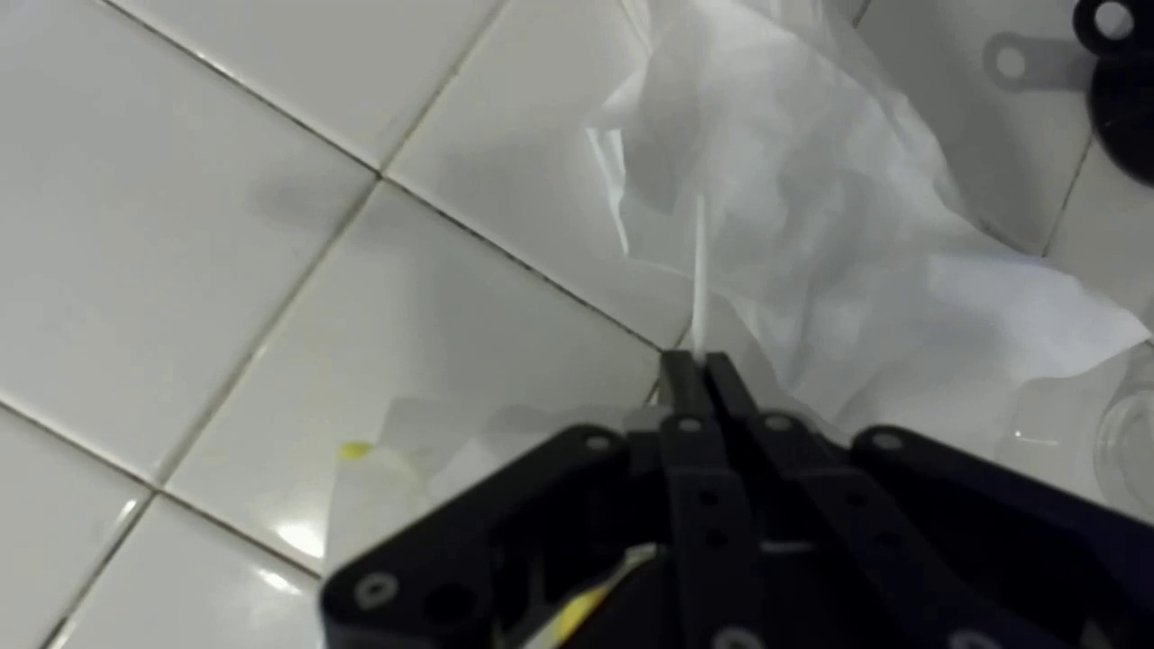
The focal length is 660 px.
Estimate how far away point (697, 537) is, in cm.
8.9
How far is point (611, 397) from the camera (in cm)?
21.5
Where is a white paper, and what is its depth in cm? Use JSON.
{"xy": [907, 321], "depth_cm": 22.9}
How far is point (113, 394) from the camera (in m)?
0.18
